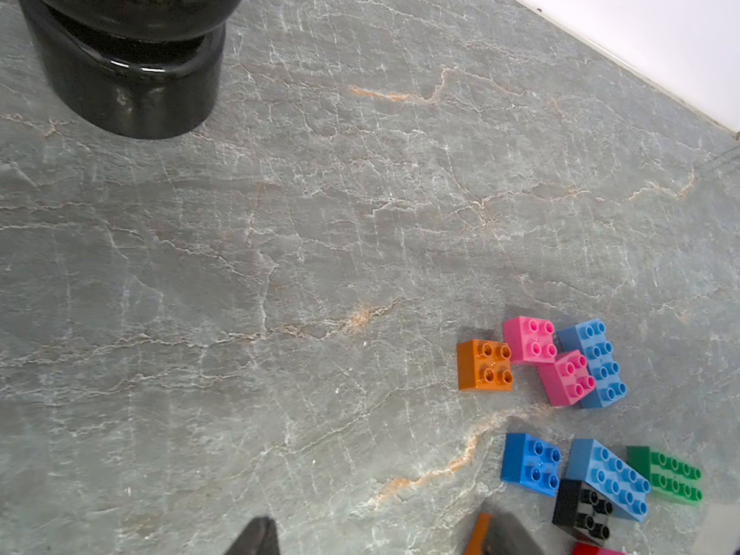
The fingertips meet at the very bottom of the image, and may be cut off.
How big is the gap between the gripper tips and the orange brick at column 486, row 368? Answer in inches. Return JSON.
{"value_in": 8}
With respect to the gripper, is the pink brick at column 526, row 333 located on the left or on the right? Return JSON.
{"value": "right"}
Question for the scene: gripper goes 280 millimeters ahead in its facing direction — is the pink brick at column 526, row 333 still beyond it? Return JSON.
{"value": false}
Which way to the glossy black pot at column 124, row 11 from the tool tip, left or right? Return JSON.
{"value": "left"}
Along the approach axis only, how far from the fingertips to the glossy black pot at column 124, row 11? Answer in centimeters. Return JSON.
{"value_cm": 13}
